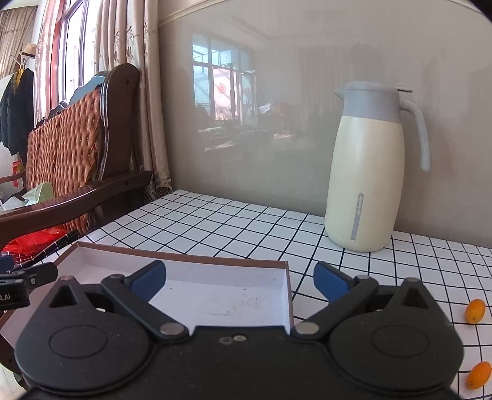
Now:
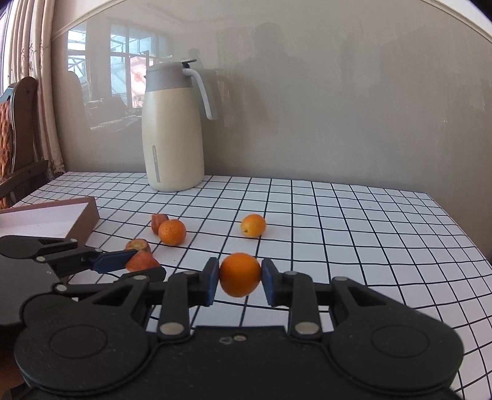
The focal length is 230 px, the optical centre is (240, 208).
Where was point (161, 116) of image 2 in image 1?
[375, 156]
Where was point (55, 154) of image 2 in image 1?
[161, 166]
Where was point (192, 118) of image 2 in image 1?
[402, 164]
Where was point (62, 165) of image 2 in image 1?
[168, 179]
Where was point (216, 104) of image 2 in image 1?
[405, 145]
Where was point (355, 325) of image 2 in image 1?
on the gripper
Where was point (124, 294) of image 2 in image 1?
on the gripper
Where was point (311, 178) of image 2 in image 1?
[472, 240]
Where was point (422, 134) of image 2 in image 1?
out of view
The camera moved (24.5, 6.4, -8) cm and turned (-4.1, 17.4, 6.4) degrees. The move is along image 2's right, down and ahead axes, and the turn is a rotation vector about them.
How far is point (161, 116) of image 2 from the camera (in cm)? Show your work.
Same point in image 1: (375, 156)
Lens distortion: too large to triangulate
Estimated depth ~ 40.3 cm
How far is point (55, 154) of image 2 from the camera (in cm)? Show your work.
Same point in image 1: (161, 166)
Lens distortion: too large to triangulate
Estimated depth ~ 62.8 cm
